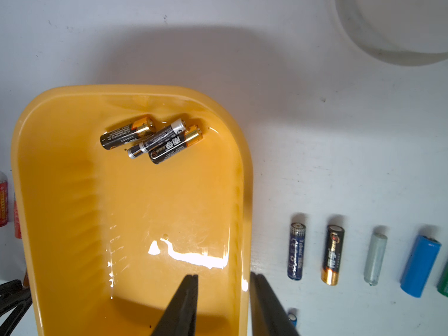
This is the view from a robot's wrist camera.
the white cup at [398, 42] along-axis offset from the fingertips (cm): 11.4
end effector lateral offset to the white cup at [398, 42] (cm): 13.3 right
the white cup at [398, 42] vertical alignment error from the gripper's centerline, hand camera (cm): 10.3 up
